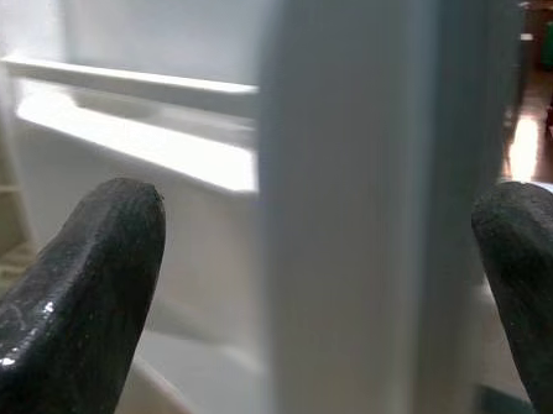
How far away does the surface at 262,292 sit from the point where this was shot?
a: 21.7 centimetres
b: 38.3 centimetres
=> a
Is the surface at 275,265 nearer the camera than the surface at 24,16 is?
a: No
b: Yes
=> b
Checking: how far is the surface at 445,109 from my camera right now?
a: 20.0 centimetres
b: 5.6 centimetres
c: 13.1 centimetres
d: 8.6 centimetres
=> a
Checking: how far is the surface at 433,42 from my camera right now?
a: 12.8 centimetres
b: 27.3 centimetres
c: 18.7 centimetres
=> c
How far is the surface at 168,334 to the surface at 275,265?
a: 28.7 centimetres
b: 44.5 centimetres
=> a
